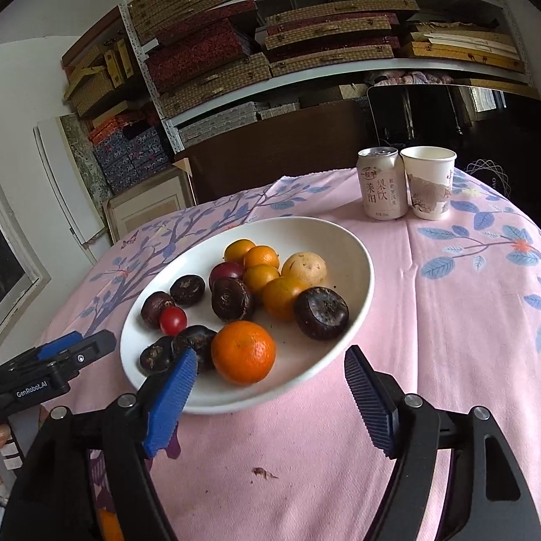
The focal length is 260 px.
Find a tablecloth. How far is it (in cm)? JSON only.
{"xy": [478, 333], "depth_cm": 14.4}
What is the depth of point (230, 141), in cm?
101.8
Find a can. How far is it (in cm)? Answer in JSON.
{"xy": [381, 183], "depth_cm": 27.7}
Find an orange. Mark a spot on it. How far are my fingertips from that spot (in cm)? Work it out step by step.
Where the fingertips would meet: pixel (273, 354), depth: about 12.9 cm
Orange: pixel (244, 352), depth: about 16.3 cm
Ahead = object depth - fingertip depth = 16.3 - 12.9 = 3.4 cm
Right of the fingertips: about -1.9 cm
Down from the fingertips: about 0.8 cm
Total distance = sqrt(ahead^2 + right^2 + down^2) = sqrt(3.4^2 + (-1.9)^2 + 0.8^2) = 4.0 cm
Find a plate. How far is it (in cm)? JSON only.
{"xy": [358, 250], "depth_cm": 22.8}
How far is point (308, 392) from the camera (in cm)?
17.0
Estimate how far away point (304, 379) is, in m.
0.140
